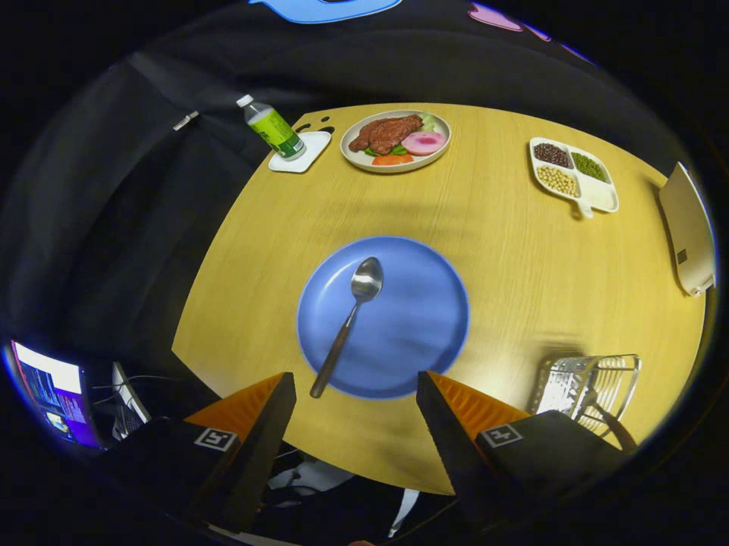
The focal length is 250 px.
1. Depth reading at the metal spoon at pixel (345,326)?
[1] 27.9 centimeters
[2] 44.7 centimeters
1
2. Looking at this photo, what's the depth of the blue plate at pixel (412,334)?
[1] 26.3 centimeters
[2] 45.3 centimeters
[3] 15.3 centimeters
1
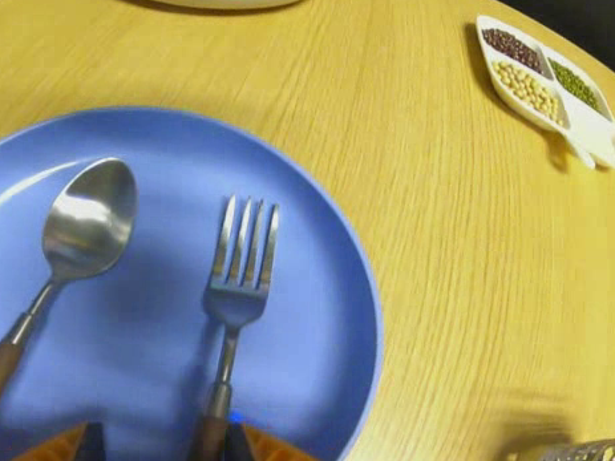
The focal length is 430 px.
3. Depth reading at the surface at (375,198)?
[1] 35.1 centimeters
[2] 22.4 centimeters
2
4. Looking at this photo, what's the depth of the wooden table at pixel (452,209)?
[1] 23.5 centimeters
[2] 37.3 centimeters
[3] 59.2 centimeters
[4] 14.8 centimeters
1
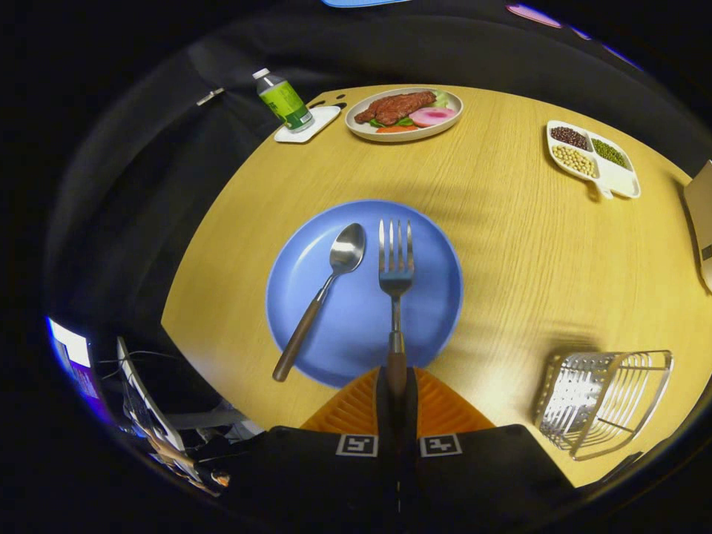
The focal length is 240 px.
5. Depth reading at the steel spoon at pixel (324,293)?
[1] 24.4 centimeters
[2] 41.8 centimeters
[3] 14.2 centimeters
1
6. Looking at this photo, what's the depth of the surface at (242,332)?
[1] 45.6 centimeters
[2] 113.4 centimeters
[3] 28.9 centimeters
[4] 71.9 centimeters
3
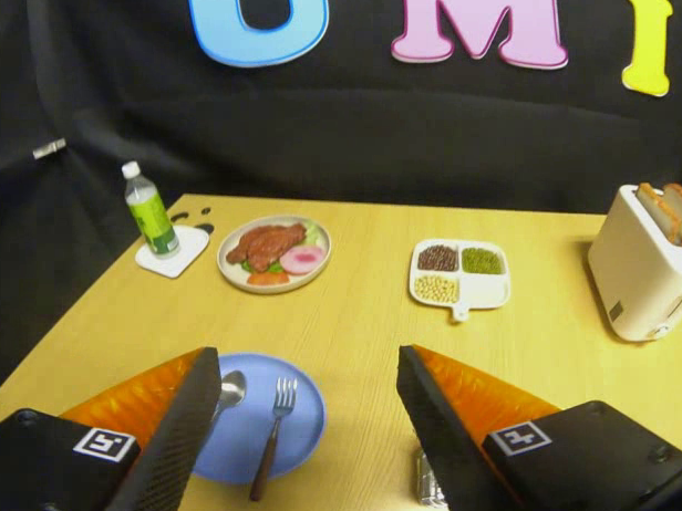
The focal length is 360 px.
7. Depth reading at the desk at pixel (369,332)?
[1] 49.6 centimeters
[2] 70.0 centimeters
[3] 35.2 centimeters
1
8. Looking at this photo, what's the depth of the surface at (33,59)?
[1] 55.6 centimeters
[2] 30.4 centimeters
1
